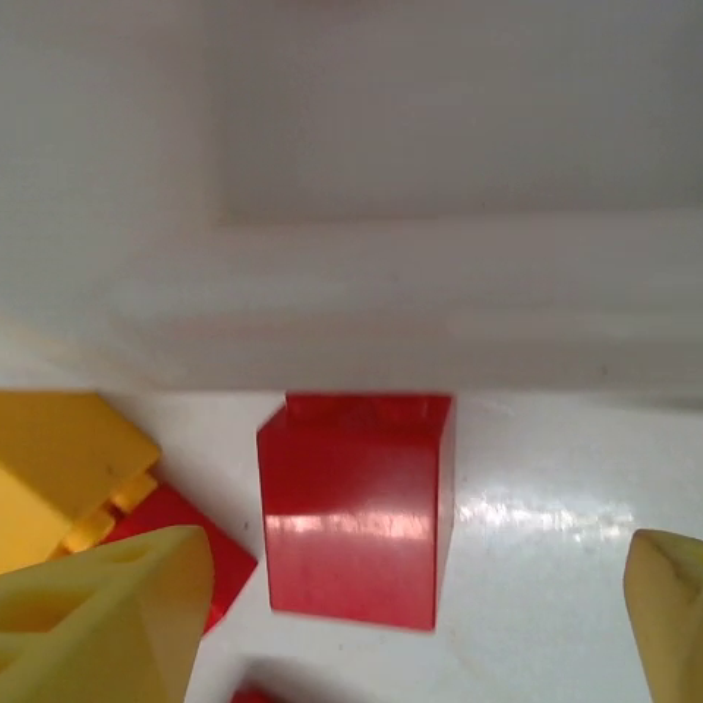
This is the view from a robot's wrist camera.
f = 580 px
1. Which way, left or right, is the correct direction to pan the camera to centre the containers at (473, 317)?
Right.
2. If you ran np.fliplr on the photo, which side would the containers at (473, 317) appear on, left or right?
Left.
